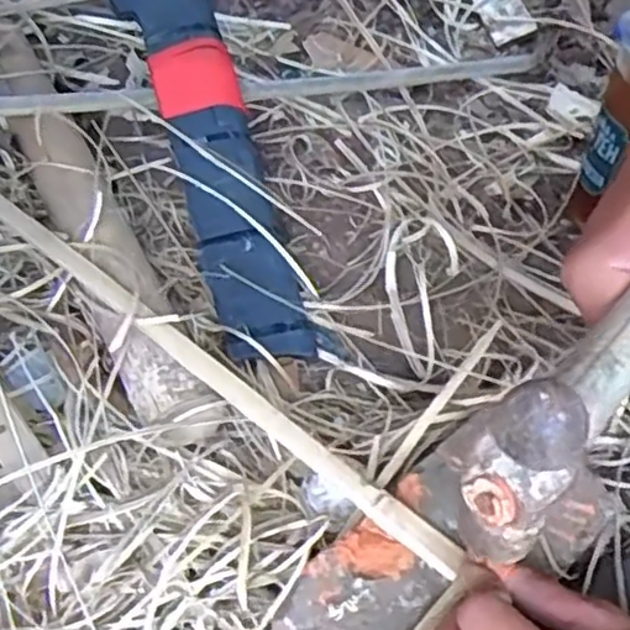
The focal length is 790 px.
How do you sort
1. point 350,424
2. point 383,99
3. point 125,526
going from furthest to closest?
point 383,99, point 350,424, point 125,526

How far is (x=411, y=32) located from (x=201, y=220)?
1.105ft

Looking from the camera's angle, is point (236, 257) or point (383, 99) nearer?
point (236, 257)

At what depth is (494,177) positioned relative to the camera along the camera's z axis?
0.62 meters

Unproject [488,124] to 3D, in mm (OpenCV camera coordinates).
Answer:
(148, -163, 678)

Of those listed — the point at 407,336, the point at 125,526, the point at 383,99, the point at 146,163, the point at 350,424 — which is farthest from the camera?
the point at 383,99

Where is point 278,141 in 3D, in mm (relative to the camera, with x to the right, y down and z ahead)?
(-30, -140, 637)

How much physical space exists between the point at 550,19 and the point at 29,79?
1.512 feet

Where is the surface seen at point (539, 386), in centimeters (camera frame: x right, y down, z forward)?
(6.7, 2.1, 23.8)

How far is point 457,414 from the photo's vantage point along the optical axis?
0.43 meters

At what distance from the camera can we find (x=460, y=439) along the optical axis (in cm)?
40.5

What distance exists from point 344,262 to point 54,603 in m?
0.30

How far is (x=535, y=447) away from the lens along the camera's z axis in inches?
9.23

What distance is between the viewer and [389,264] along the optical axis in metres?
0.55

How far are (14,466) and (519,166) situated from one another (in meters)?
0.44

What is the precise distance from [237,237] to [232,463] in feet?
0.50

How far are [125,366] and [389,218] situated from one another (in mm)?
237

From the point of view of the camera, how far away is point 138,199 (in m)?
0.56

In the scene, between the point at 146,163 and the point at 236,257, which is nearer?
the point at 236,257

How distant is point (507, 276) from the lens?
0.55 m

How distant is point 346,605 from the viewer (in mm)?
342

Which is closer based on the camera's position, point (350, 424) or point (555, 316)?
point (350, 424)

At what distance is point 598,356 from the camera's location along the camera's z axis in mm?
286
